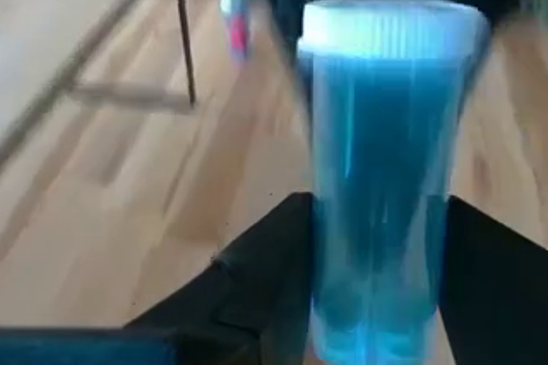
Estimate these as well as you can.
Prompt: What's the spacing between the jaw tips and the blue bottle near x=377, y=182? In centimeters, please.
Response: I'd put it at 2.3 cm.

